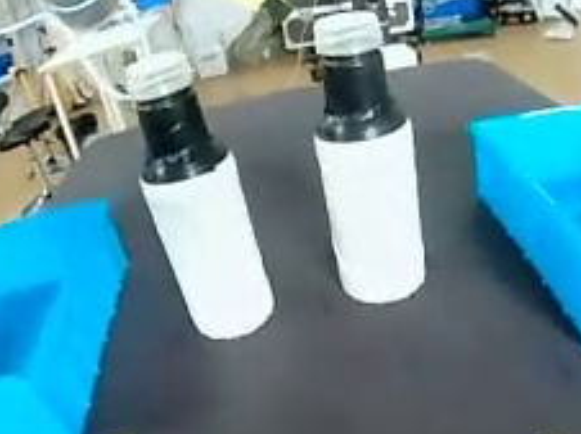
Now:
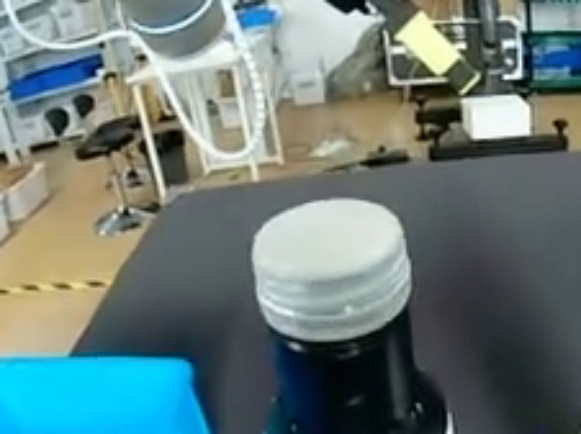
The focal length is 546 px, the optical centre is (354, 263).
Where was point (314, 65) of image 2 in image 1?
[214, 39]
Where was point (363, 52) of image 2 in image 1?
[260, 22]
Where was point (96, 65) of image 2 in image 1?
[6, 63]
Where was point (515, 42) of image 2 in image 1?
out of view
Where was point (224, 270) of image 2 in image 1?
[133, 178]
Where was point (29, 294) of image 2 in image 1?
out of view
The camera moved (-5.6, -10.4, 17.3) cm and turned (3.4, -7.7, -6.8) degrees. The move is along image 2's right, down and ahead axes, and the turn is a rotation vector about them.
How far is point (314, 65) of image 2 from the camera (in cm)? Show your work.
In image 1: (214, 39)
Lens distortion: too large to triangulate
Estimated depth ≈ 410.9 cm
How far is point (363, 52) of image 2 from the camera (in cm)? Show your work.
In image 1: (260, 22)
Lens distortion: too large to triangulate
Estimated depth ≈ 400.8 cm
